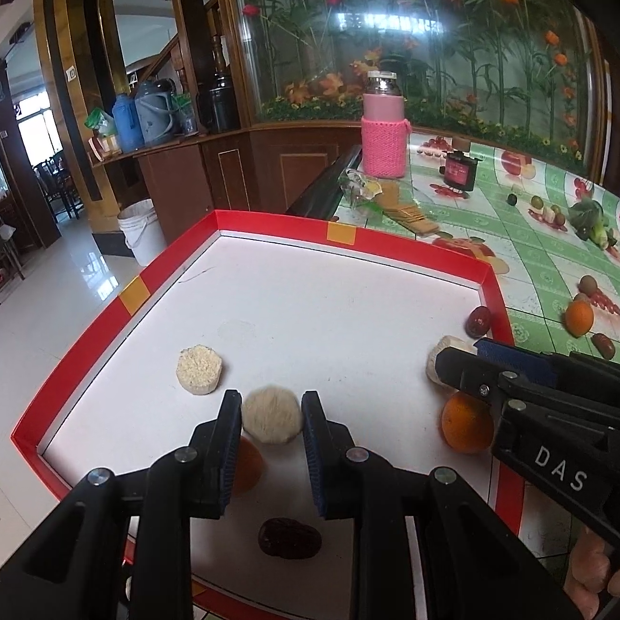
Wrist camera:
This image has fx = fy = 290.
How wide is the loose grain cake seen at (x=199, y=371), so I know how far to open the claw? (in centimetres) 2.6cm wide.
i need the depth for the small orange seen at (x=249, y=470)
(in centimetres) It's 11.6cm away.
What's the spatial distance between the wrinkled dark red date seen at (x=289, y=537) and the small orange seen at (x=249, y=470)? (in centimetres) About 3.4cm apart.
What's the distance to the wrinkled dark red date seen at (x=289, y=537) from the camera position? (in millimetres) The depth is 96mm.
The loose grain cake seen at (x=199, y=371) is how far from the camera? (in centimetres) The loose grain cake seen at (x=199, y=371) sits about 15.6cm away.
